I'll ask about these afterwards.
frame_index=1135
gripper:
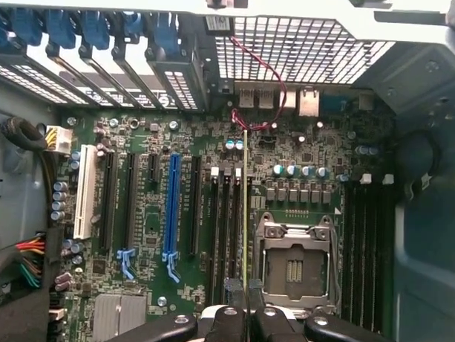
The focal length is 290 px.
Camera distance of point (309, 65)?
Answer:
Roughly 21.5 cm.
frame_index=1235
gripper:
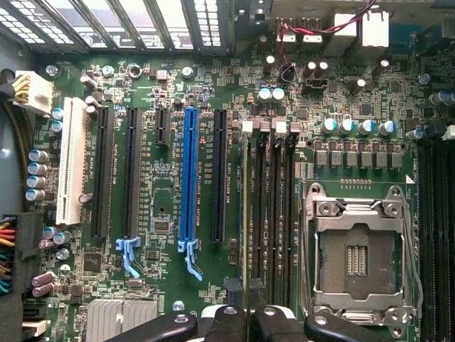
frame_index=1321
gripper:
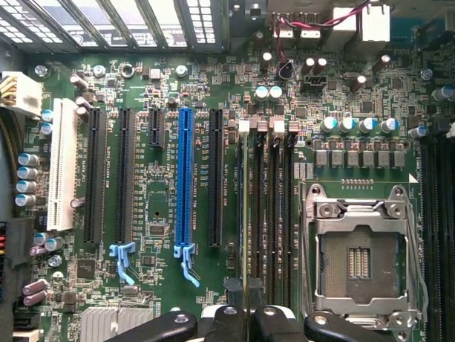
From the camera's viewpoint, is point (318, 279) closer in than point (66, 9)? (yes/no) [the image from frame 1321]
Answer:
No.
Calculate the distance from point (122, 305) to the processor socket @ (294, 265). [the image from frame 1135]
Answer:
16.1 cm or so.
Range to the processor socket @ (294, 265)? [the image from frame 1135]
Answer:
The processor socket @ (294, 265) sits about 26.7 cm away.
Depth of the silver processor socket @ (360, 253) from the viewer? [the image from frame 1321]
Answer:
Maybe 19.0 cm.
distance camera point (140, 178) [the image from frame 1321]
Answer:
About 20.1 cm from the camera.
